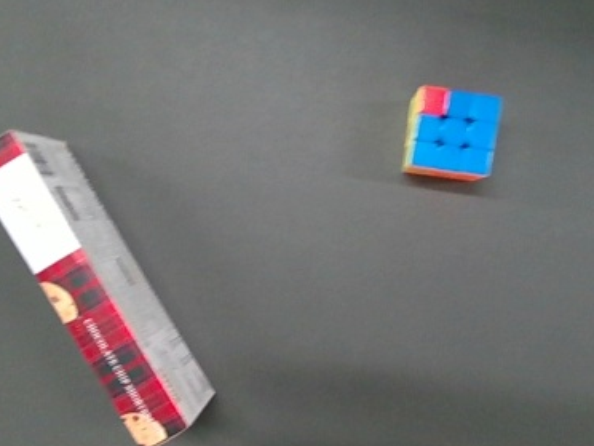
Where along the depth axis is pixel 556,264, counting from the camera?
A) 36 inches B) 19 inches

B

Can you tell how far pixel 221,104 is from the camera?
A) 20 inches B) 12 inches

A

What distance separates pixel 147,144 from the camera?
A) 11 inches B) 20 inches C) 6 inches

B

